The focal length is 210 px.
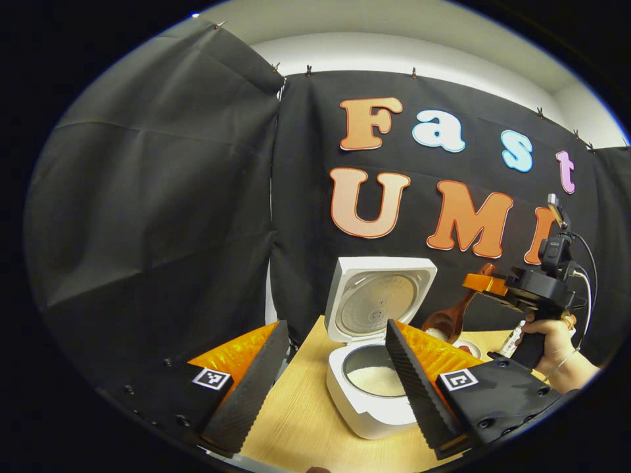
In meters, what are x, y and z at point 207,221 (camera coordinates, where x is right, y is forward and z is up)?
(-0.326, 0.572, 0.050)

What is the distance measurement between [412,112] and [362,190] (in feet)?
1.502

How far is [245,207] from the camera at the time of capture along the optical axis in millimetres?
735

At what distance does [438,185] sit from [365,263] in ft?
1.876

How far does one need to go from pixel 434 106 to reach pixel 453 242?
2.169ft

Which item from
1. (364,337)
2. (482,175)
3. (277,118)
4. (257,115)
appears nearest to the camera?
(364,337)

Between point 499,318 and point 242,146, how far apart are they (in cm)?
139.9

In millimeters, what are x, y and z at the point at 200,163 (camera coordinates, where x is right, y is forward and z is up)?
(-339, 510, 235)

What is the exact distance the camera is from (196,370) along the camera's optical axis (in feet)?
0.222

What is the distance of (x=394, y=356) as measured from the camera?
11.2 cm

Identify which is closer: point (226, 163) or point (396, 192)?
point (226, 163)

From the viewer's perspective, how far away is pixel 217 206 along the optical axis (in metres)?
0.603

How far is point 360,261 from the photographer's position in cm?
32.8

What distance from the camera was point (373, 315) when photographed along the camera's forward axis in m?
0.384

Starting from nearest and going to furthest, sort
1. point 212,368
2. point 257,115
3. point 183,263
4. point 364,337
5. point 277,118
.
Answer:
point 212,368 → point 364,337 → point 183,263 → point 257,115 → point 277,118

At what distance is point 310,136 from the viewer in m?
0.798

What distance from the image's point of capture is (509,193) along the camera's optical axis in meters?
0.566

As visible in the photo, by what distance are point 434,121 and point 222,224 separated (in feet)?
3.033

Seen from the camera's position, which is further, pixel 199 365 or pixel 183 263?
pixel 183 263

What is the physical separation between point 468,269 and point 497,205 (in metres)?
0.323

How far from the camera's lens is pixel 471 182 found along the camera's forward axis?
0.623 meters

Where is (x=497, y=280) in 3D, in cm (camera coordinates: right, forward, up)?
(22.3, 18.1, -6.2)

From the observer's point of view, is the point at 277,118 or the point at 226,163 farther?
the point at 277,118
